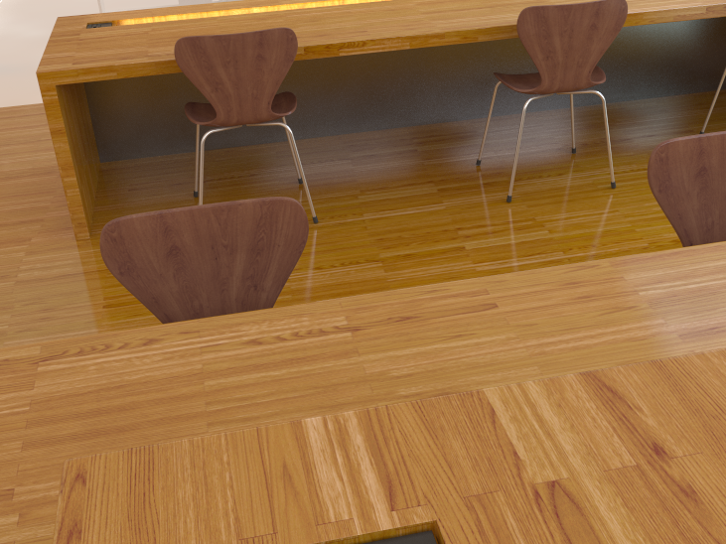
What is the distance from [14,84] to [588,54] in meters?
5.14

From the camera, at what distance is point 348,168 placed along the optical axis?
3565 mm

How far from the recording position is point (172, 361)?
138cm

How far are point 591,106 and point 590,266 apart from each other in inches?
105

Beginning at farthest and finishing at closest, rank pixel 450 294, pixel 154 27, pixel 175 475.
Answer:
pixel 154 27 → pixel 450 294 → pixel 175 475

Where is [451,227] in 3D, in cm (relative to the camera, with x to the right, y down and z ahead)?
(31, -15, 306)

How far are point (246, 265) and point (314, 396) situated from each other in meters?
0.50

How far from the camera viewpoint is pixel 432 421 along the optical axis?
0.64 meters

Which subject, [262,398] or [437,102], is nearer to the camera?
[262,398]

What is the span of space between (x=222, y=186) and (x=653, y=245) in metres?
1.63

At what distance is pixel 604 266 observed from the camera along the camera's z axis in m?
1.57

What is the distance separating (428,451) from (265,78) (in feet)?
7.92

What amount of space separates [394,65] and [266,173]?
2.48ft

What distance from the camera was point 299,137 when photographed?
12.7 ft

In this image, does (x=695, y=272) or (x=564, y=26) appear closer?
(x=695, y=272)

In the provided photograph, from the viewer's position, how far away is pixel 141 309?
2685 millimetres

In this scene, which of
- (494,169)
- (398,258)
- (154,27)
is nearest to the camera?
(398,258)

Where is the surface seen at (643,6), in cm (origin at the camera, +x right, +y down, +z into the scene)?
(101, -96, 319)

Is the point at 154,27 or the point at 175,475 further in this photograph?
the point at 154,27

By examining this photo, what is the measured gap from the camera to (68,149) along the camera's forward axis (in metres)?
2.95

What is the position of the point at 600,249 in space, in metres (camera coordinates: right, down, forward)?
(0.78, -0.07, 2.88)

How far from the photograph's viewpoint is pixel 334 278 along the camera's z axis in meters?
2.80

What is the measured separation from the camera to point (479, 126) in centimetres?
391
